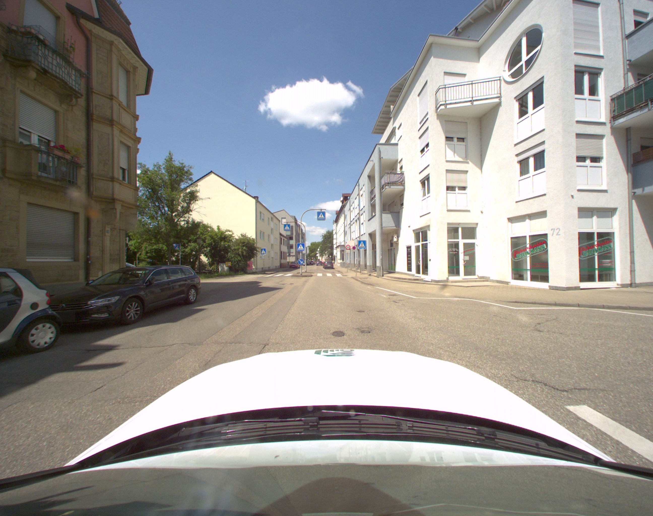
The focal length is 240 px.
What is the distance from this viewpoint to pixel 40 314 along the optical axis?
4.39 m

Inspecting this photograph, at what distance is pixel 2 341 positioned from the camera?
3.82m

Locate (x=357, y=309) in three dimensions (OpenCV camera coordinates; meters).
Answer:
(0.83, 1.63, 7.67)

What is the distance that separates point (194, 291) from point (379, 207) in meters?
14.7

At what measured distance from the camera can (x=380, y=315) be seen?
6.70 m

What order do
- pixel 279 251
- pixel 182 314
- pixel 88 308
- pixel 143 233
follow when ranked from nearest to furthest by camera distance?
pixel 88 308 < pixel 182 314 < pixel 143 233 < pixel 279 251

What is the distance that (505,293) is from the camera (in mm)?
9985

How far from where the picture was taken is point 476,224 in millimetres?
14056

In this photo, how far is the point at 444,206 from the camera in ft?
44.9

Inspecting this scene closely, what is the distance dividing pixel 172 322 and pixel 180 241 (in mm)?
19526

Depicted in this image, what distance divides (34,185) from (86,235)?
2268mm

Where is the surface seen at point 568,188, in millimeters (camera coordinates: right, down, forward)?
(9582, -2714, 9856)

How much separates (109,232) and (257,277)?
1503 centimetres

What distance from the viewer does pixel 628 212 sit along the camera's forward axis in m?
10.2

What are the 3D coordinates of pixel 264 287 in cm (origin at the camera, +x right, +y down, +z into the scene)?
(-390, 181, 1433)

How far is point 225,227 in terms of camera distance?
105 feet

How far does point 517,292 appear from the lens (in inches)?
395

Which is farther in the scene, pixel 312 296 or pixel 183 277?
pixel 312 296

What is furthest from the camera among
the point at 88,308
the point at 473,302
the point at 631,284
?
the point at 631,284

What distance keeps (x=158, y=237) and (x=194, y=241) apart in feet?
16.1

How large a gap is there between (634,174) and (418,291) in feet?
32.8

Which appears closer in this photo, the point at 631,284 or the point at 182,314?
the point at 182,314
